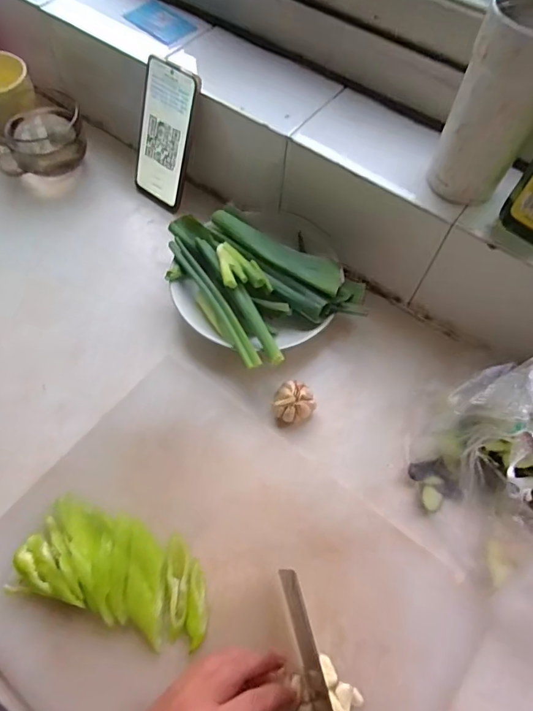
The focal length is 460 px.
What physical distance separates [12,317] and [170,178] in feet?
0.851

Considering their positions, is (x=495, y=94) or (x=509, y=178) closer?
(x=495, y=94)

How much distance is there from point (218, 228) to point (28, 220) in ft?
0.847

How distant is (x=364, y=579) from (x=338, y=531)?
46 mm

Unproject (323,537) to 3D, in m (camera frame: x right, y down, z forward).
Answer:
(0.054, 0.171, 0.434)

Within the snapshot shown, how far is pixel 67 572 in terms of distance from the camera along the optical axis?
38.8 cm

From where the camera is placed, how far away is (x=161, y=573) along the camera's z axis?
40.1 centimetres

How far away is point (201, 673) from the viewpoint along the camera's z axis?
34.6cm

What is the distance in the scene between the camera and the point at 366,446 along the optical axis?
1.576ft

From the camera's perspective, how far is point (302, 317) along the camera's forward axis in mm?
539

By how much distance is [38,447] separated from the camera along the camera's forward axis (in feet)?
1.550

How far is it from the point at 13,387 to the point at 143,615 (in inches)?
10.93

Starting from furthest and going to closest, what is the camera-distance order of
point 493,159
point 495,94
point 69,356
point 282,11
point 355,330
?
point 282,11
point 355,330
point 69,356
point 493,159
point 495,94

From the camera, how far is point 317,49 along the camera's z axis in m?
0.743

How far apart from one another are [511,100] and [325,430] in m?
0.339

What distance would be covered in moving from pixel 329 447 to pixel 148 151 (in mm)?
436

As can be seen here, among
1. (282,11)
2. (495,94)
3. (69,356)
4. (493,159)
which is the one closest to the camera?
(495,94)

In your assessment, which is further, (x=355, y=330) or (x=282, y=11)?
(x=282, y=11)

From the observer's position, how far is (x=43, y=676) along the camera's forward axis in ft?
1.284

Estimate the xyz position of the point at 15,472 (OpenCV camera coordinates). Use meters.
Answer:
(-0.249, 0.116, 0.460)

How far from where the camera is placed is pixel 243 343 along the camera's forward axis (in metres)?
0.484

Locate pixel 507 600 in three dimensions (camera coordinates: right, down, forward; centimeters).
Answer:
(21.7, 22.1, 41.6)
